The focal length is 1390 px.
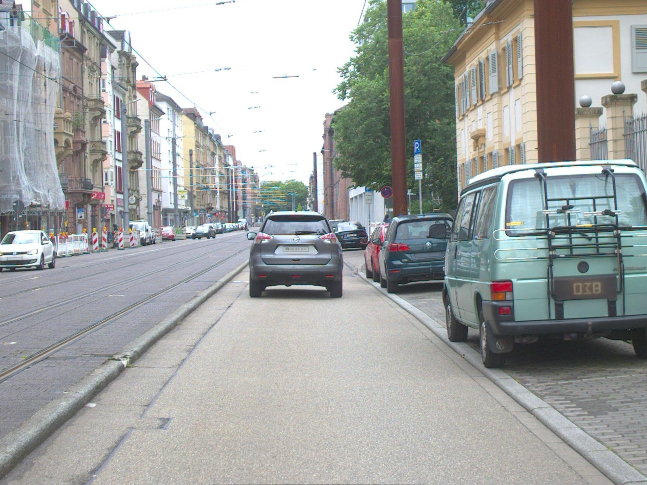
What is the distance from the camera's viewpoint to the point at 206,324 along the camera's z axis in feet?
66.5

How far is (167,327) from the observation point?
59.9ft

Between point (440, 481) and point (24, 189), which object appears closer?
point (440, 481)

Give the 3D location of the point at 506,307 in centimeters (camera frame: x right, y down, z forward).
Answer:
(172, 61, 1304)

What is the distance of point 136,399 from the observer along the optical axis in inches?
466

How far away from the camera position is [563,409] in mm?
11157

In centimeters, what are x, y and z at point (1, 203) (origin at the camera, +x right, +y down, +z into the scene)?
(-1760, -214, 7570)

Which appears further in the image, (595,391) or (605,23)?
(605,23)

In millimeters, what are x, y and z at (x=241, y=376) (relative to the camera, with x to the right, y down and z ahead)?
(-802, 1294, 13513)

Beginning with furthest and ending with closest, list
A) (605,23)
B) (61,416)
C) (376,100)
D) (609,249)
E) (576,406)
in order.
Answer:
1. (376,100)
2. (605,23)
3. (609,249)
4. (576,406)
5. (61,416)

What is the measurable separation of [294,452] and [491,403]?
9.40ft

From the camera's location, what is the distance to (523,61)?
4192 cm

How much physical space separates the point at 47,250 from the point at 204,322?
29435mm

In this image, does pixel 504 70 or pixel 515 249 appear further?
pixel 504 70

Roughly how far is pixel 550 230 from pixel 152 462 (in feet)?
18.7

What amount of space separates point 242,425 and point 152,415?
0.90 meters

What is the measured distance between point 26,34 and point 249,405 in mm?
68064

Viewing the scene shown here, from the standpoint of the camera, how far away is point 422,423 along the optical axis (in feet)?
34.6

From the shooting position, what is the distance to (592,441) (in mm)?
9587

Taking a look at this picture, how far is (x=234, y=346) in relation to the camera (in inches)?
661

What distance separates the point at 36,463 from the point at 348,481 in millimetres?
2019

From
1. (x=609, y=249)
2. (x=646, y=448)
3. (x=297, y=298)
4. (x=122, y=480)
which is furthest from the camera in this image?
(x=297, y=298)

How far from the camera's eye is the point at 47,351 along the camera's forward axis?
594 inches
